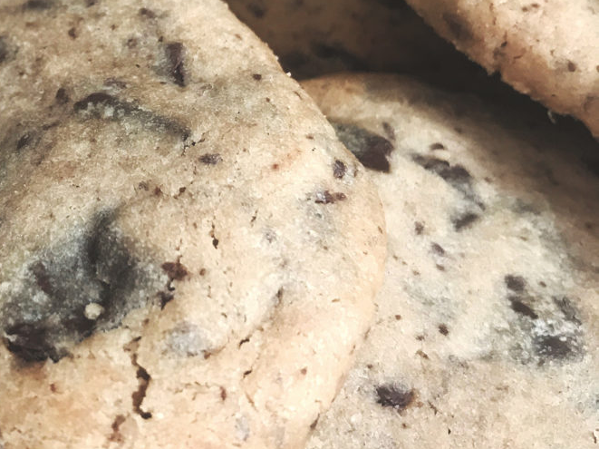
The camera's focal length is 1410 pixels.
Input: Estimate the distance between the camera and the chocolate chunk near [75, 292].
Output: 13.9 centimeters
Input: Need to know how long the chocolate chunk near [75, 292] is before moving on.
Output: 1.6 centimeters
